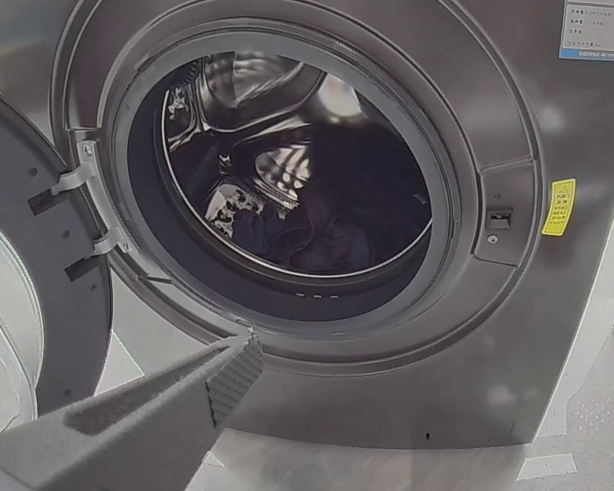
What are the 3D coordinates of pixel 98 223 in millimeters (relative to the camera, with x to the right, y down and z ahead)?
(-221, -14, 419)

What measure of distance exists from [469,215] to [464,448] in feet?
1.47

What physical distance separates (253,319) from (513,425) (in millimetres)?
379

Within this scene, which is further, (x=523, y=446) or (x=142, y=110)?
(x=523, y=446)

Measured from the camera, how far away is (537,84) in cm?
20.8

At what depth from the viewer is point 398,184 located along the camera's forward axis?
519mm

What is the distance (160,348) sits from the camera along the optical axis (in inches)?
21.73

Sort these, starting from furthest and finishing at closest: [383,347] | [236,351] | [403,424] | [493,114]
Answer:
[403,424] > [383,347] > [493,114] > [236,351]

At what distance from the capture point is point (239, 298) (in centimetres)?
45.9

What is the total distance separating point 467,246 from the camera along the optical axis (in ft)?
1.03

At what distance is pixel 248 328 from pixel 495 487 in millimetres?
426

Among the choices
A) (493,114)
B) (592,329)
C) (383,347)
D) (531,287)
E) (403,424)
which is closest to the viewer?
(493,114)

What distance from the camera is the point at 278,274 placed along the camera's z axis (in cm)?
49.9

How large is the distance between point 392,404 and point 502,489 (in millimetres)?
234

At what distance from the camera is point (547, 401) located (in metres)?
0.45

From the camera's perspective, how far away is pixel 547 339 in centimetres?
36.4

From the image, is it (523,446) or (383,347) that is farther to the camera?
(523,446)

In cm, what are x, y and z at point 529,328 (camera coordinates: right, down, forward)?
(21.4, 9.4, 35.9)

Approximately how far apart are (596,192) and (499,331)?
0.18m

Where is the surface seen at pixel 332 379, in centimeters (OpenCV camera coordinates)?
(2.5, 16.2, 48.8)

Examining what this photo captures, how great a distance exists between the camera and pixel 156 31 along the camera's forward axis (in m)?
0.27

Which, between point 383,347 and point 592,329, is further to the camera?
point 592,329

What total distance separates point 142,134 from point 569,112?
14.50 inches
